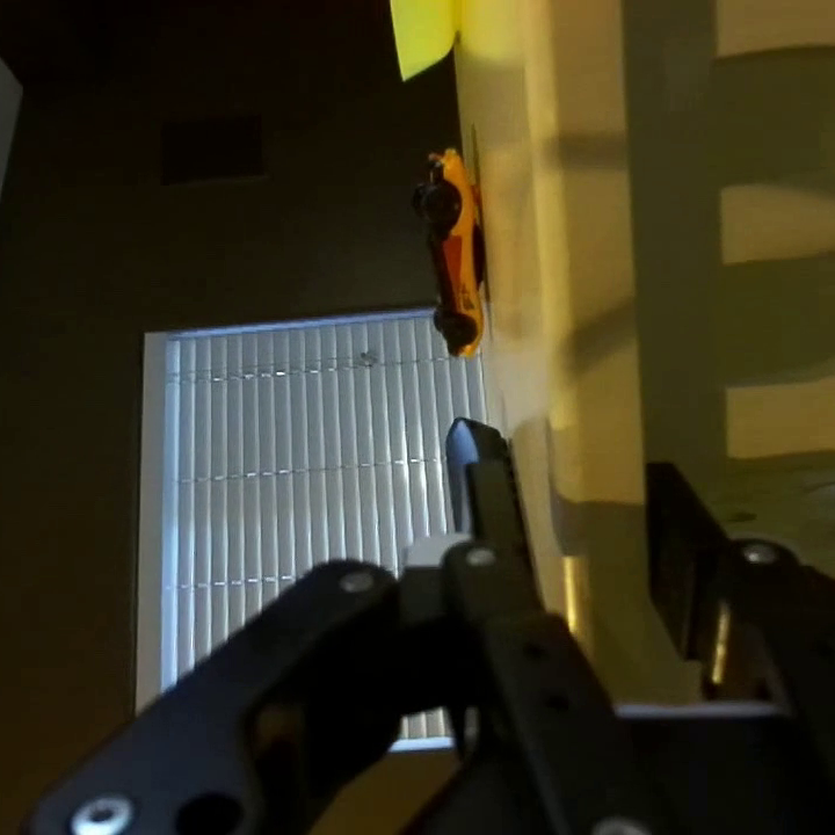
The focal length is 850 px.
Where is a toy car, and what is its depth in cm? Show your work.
Pixel: (443, 201)
Endpoints: (437, 154), (471, 353)
Apparent span = sqrt((471 - 437)^2 + (353 - 154)^2) = 202 px
Actual span: about 7.0 cm
Depth = focal length * actual span / apparent span = 850 * 7.0 / 202 = 29.5 cm
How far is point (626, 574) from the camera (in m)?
0.156
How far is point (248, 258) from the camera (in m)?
2.403
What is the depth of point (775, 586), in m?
0.119
